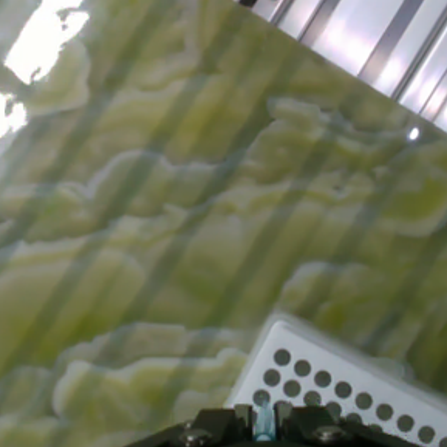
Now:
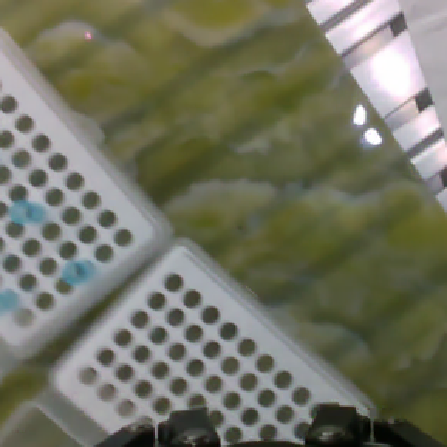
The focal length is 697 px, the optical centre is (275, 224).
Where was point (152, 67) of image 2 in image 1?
[387, 273]
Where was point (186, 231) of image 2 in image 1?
out of view
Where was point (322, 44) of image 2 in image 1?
out of view
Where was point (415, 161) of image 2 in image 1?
out of view
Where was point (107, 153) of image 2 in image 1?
[381, 365]
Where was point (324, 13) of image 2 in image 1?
out of view
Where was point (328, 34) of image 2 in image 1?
out of view
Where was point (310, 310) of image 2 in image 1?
out of view
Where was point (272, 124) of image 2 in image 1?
out of view
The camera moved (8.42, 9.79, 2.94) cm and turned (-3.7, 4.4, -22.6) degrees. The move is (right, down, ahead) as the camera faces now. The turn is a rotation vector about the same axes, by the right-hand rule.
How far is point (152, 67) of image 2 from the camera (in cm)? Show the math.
Match in image 1: (387, 273)
Lens distortion: small
Without the rotation = (387, 273) rotated by (3.7, -4.4, 22.6) degrees = (315, 257)
Parallax in y = 257 − 67 = 190 px
Pixels from centre = 257 − 224 = 33 px
Depth = (focal length × move down − pixels from centre × move ahead) ÷ parallax = (697 × 9.79 − 33 × 2.94) ÷ 190 = (6823.63 − 97.02) ÷ 190 = 6726.61 ÷ 190 = 35.4 cm
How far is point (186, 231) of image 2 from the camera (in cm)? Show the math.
Match in image 1: out of view, so can't triangulate
Estimated depth ≈ 35.5 cm
